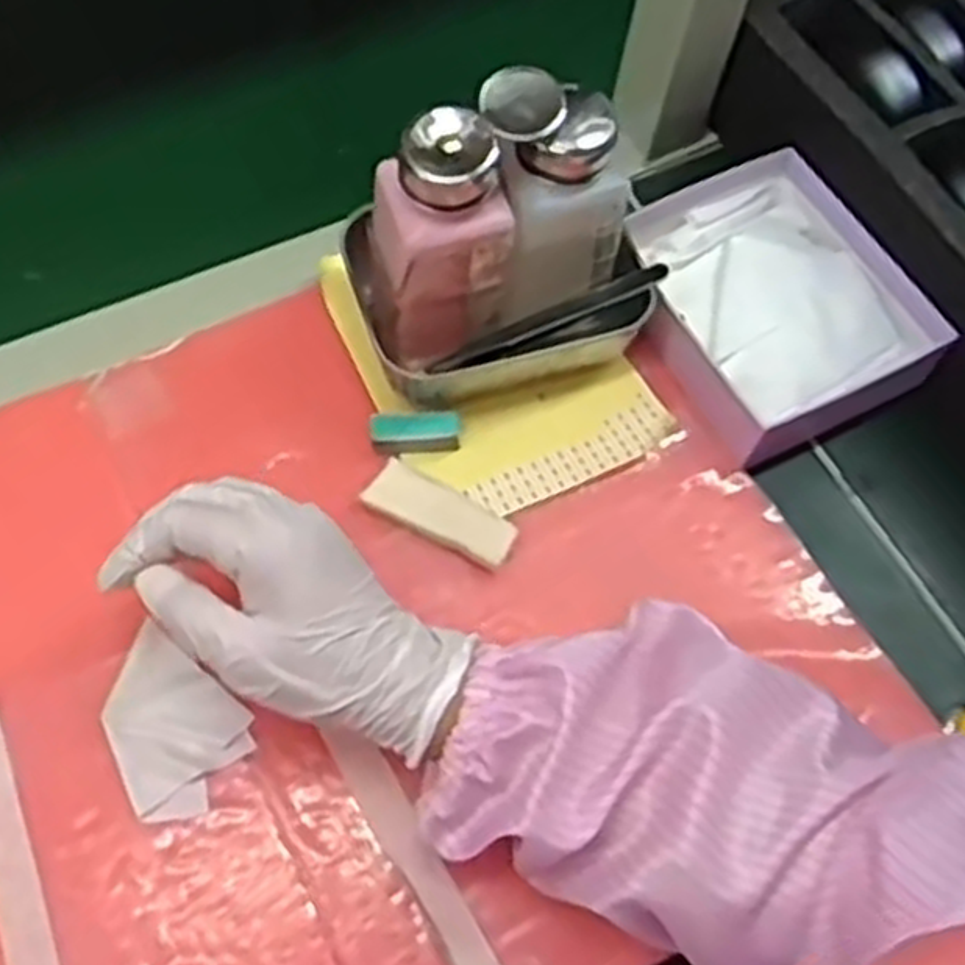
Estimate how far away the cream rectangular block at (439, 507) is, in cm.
51.6
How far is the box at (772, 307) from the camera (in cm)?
55.3
